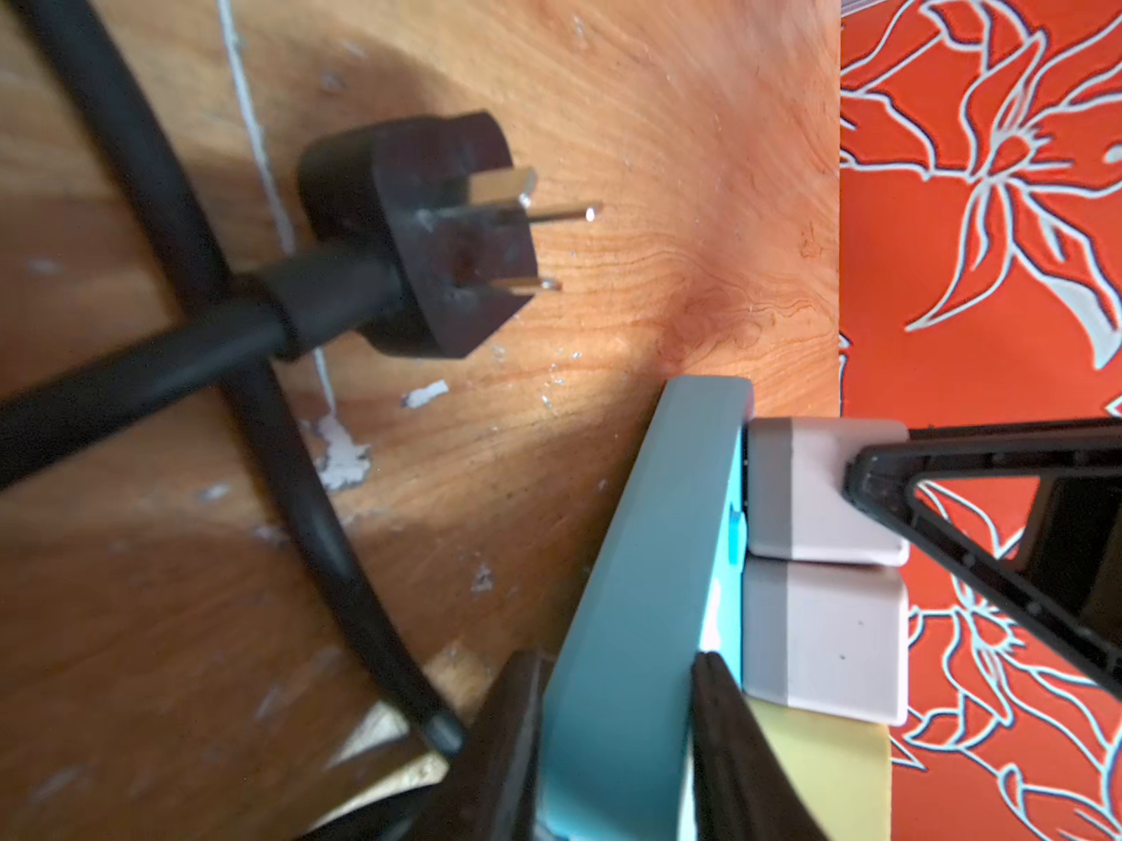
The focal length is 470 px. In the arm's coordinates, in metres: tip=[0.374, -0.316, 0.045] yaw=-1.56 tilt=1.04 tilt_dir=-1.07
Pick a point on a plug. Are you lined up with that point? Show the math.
Plug: at (416, 185)
Spot straight below the gripper: (509, 634)
Gap right in the picture ≈ -0.034 m
Gap up in the picture ≈ 0.082 m
Picture right, in the arm's axes = (cos(yaw), sin(yaw)) = (cos(-1.56), sin(-1.56)) = (0.011, -1.000)
Picture up, in the arm's axes = (-sin(yaw), cos(yaw)) = (1.000, 0.011)
Move = gap right × picture right + gap up × picture up = -0.034 × (0.011, -1.000) + 0.082 × (1.000, 0.011) = (0.082, 0.035) m
Target = tip + move = (0.374, -0.316) + (0.082, 0.035) = (0.456, -0.281) m
Length of the move = √(0.082² + 0.035²) = 0.089 m
Lined up (within 0.02 m)? 0.089 ≥ 0.02, so no
